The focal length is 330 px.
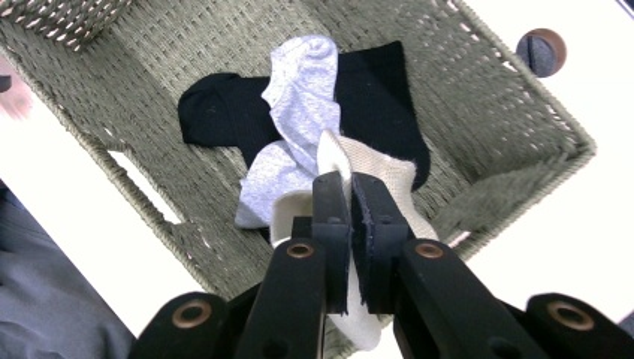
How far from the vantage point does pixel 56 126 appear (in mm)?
349

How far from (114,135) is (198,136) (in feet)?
0.236

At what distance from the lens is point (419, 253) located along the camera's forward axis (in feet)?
0.236

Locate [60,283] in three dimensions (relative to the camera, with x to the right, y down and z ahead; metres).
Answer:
(-0.278, 0.113, 0.351)

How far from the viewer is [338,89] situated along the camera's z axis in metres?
0.321

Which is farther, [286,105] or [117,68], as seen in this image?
[117,68]

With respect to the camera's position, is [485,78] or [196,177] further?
[196,177]

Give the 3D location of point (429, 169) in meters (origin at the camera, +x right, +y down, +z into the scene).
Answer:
(0.114, -0.011, 0.323)

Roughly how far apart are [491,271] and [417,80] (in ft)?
0.678

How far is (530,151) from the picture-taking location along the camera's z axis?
0.257 metres

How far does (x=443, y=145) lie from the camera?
0.322 m

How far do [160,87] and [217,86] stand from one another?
68 millimetres

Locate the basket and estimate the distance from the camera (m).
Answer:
[515, 96], 0.229 m

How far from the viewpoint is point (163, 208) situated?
0.277 metres

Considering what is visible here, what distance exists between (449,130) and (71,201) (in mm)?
407

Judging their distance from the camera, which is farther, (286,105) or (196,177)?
(196,177)

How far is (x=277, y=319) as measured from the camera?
5.4 cm

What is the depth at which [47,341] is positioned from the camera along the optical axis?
0.341 m

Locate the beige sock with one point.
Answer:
(389,180)
